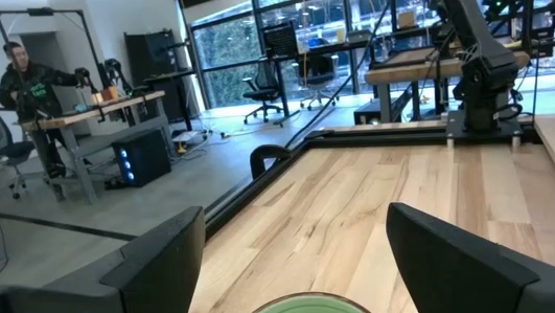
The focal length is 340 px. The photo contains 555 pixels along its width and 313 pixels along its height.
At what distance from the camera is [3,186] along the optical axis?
379.0 centimetres

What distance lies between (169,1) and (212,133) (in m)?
2.136

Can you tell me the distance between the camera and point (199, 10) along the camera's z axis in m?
5.147

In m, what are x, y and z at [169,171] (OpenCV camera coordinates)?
(-1.182, 0.161, 3.659)

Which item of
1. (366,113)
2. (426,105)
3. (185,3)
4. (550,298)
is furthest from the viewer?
(185,3)

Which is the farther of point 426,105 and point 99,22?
point 99,22

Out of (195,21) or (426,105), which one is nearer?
(426,105)

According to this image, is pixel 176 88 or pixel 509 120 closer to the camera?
pixel 509 120

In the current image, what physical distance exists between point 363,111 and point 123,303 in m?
2.622

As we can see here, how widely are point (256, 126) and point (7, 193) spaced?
3216mm

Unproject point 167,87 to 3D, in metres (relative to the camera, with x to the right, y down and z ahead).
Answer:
(-1.497, -0.938, 4.552)

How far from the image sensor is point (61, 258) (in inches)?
88.26

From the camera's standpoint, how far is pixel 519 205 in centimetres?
44.5

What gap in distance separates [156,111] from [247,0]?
2176 mm

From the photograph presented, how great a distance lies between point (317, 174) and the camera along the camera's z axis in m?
0.669

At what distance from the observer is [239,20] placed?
4.974 metres

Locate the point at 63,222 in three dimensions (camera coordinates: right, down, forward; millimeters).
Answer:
(-1862, 572, 2832)

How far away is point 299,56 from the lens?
4305 mm

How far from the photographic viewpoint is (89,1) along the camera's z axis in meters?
4.188

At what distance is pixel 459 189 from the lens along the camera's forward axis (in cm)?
51.1

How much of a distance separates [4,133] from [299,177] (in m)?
4.374

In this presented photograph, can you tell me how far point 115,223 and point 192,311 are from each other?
8.553ft

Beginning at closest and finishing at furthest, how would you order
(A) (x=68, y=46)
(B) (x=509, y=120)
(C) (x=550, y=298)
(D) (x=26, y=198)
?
1. (C) (x=550, y=298)
2. (B) (x=509, y=120)
3. (D) (x=26, y=198)
4. (A) (x=68, y=46)
